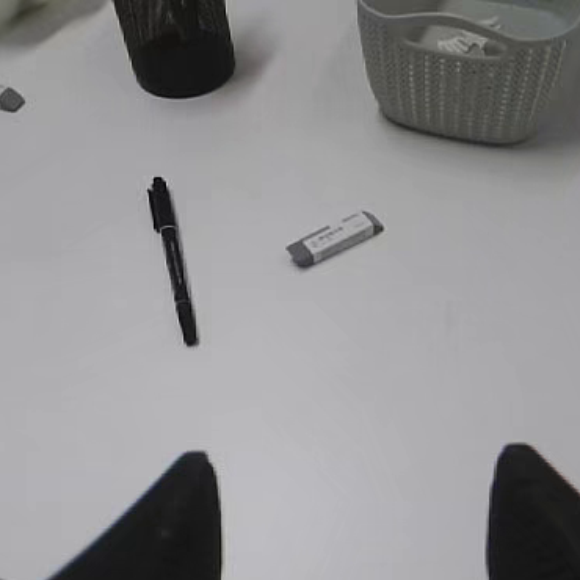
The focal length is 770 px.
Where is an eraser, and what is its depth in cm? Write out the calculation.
Position in the image: (359, 226)
Edge pixels: (291, 258), (375, 219)
Span in pixels = sqrt((375 - 291)^2 + (258 - 219)^2) = 93 px
Physical span ≈ 5.9 cm
Depth = focal length * physical span / span in pixels = 770 * 5.9 / 93 = 48.8 cm
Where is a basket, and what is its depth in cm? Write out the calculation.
Position in the image: (461, 69)
Edge pixels: (367, 72), (572, 72)
Span in pixels = 572 - 367 = 205 px
Physical span ≈ 13.4 cm
Depth = focal length * physical span / span in pixels = 770 * 13.4 / 205 = 50.3 cm
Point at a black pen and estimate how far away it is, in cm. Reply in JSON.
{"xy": [165, 226], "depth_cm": 48.4}
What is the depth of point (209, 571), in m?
0.111
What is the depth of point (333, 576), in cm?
35.5
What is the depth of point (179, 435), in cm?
40.2
